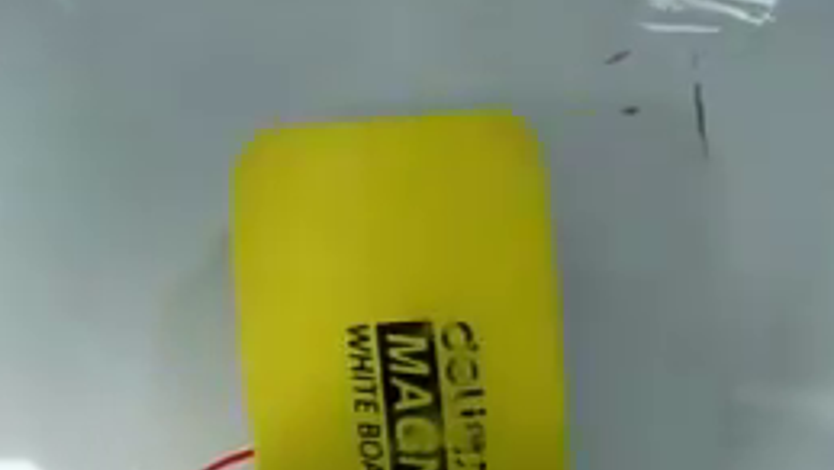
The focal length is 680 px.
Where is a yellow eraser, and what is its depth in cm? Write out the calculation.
Location: (391, 236)
Endpoints: (259, 451), (561, 429)
Span in the image = √((561 − 259)² + (451 − 429)²) = 303 px
Physical span ≈ 4.4 cm
Distance from the camera = focal length × physical span / span in the image = 680 × 4.4 / 303 = 9.9 cm
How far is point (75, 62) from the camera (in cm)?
13.1
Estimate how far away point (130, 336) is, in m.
0.124
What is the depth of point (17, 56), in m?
0.130
